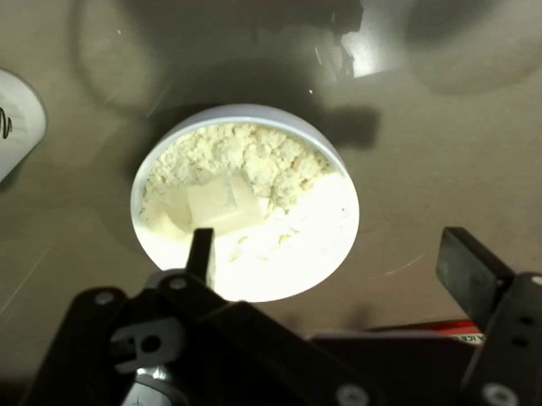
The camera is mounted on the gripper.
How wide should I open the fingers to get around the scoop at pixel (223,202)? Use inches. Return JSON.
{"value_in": 1.9}
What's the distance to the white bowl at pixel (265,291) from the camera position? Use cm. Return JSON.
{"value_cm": 33.7}
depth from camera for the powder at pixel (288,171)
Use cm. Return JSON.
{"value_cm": 28.4}
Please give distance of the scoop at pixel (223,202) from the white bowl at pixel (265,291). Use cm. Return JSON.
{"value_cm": 9.2}
